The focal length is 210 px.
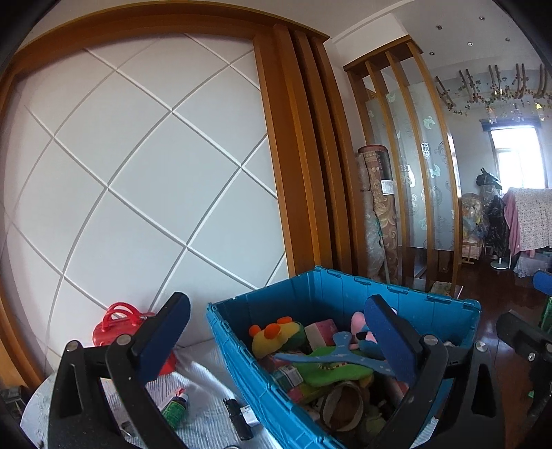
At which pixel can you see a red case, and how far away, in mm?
[116, 328], 516 mm

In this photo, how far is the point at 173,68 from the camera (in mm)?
684

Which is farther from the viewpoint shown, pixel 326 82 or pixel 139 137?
pixel 326 82

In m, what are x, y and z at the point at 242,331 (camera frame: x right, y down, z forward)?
(-0.099, 0.294, 0.590)

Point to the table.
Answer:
(207,425)

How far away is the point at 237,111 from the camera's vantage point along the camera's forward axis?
0.87 meters

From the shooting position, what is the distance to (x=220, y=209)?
86.6 centimetres

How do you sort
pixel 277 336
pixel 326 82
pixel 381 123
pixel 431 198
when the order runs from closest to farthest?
pixel 277 336 < pixel 326 82 < pixel 431 198 < pixel 381 123

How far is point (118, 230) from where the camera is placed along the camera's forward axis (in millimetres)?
654

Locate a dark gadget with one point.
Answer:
(238, 418)

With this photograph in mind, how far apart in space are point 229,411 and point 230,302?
32.8 cm

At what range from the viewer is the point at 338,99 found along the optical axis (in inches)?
39.39

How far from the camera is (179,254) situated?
0.79 meters

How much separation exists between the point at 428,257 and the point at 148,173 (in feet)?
5.45

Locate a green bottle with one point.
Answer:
(174, 409)

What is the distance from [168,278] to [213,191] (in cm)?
40.1

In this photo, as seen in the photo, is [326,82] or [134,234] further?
[326,82]

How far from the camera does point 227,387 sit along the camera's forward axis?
0.53m

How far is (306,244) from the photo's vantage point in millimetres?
963

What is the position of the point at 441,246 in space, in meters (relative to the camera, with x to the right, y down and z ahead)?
(1.125, 0.086, 1.115)

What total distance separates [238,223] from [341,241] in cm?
51.0
